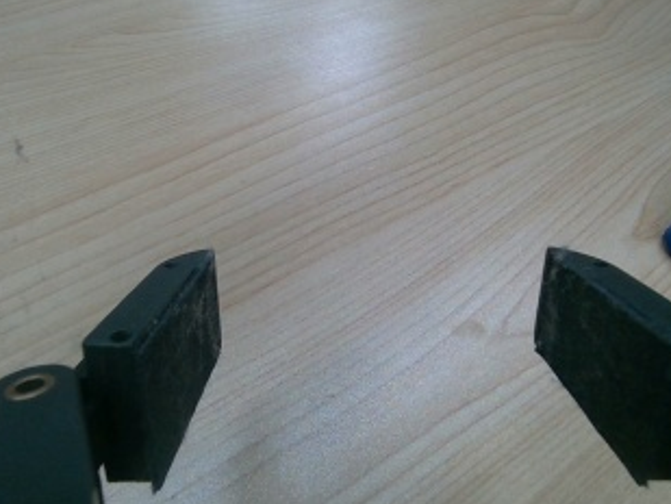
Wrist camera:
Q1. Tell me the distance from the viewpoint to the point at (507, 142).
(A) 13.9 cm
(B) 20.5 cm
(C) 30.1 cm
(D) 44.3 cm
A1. (B)

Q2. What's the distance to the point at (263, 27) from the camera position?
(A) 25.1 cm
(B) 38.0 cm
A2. (A)

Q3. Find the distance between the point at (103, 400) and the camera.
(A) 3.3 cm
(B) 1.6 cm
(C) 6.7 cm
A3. (C)

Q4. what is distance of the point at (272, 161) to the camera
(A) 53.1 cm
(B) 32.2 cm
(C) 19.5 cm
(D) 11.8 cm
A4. (C)

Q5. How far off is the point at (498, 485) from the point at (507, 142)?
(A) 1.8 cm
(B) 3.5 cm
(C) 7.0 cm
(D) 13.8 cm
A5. (D)

